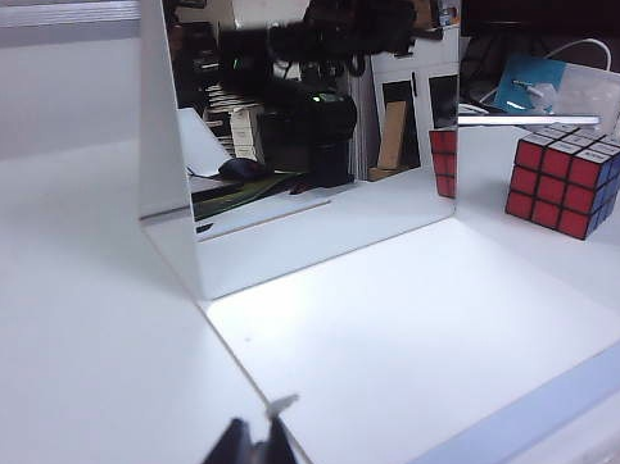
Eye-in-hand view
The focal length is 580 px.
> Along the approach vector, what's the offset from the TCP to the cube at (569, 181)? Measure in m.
0.279 m forward.
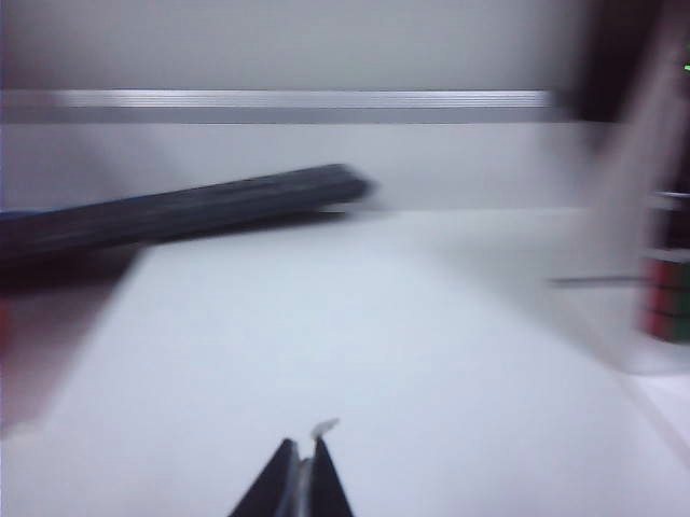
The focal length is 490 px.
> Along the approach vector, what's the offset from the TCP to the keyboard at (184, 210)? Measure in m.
0.347 m forward.
